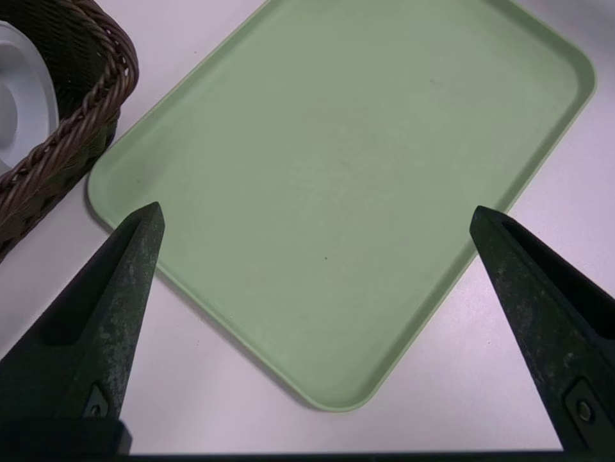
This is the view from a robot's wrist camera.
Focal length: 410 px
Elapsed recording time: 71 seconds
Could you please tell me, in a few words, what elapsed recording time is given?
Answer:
71 seconds
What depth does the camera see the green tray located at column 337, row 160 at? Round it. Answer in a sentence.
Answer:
The distance from the camera to the green tray located at column 337, row 160 is 13 in.
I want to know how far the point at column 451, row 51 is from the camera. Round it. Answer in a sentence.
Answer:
The point at column 451, row 51 has a depth from the camera of 15 in.
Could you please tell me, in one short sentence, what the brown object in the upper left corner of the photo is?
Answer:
It is a dark brown woven basket.
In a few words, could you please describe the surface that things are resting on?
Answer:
A plain white surface
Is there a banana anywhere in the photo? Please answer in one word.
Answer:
No
